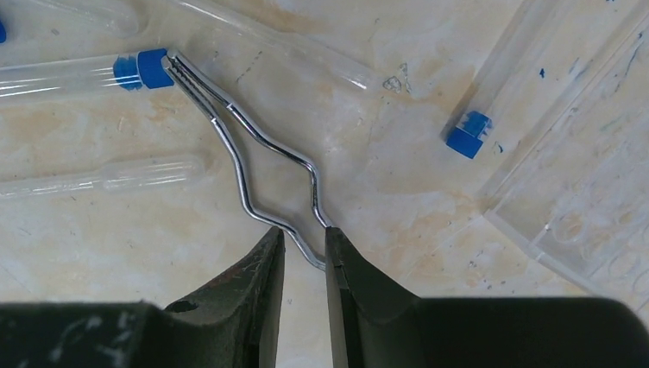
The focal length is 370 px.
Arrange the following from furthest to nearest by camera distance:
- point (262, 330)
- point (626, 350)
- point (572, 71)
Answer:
point (572, 71) > point (262, 330) > point (626, 350)

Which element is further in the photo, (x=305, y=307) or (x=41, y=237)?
(x=305, y=307)

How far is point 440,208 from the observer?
0.568 feet

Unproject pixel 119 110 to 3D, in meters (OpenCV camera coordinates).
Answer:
(-0.075, -0.027, 0.134)

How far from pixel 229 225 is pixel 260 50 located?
0.07 m

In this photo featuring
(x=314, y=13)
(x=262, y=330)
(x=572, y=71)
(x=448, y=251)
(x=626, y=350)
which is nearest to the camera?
(x=626, y=350)

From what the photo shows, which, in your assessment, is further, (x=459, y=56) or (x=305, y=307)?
(x=305, y=307)

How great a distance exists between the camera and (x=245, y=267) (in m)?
0.10

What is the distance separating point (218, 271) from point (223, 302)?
3.93 inches

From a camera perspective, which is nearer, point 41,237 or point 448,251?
point 41,237

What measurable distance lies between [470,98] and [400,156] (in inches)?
1.46

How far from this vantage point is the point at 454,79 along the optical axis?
0.490 feet

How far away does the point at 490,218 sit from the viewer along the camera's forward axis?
18.0 cm

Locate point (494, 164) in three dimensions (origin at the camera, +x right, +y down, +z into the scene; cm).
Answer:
(7.6, -0.9, 16.8)

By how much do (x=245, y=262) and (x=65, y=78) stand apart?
0.309ft

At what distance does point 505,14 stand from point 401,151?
65mm

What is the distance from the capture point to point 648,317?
228 mm

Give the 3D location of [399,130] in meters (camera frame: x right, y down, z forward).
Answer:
(0.031, -0.022, 0.155)

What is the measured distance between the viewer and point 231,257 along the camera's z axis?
16.6cm

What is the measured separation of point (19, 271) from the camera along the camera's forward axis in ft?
0.50

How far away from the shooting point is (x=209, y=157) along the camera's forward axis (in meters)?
0.15

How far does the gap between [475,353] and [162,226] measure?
148 millimetres

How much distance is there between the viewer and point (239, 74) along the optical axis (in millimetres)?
136
